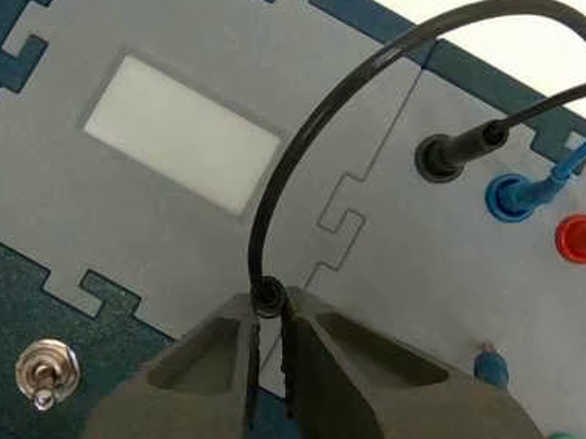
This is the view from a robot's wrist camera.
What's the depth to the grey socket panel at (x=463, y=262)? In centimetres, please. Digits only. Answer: 18.6
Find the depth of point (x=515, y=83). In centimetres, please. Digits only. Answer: 19.1
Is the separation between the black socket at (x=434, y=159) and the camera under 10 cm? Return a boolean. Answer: false
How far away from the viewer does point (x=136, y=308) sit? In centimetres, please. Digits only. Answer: 17.3
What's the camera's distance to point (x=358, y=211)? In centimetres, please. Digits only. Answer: 18.3
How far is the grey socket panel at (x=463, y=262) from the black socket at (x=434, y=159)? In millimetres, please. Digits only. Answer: 30
